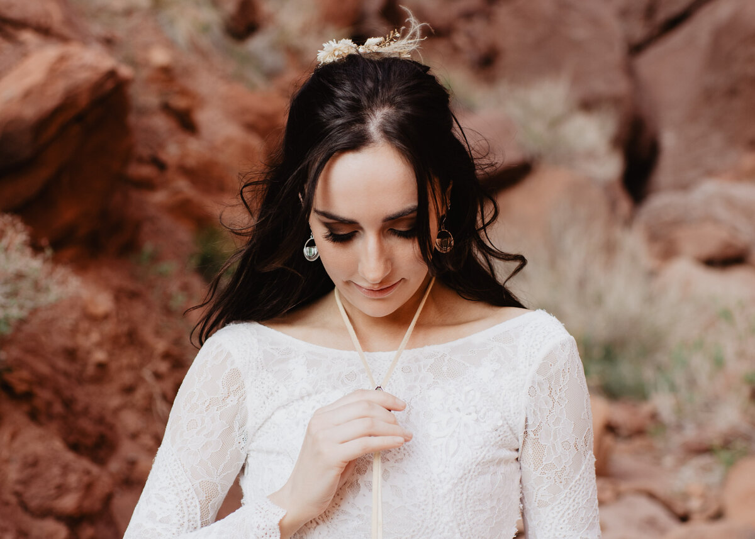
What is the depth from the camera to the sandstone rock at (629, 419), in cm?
509.0
